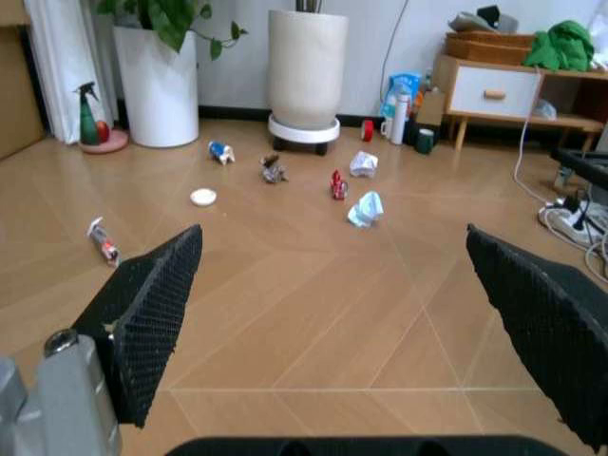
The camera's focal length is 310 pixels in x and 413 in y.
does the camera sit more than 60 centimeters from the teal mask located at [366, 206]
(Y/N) Y.
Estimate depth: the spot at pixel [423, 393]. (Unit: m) 0.638 meters.
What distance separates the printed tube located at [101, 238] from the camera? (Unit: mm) 888 millimeters.
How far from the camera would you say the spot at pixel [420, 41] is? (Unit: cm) 192.9 centimeters.
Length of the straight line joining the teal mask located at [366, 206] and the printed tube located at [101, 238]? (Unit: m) 0.862 meters.
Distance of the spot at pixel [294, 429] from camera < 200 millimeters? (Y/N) N.
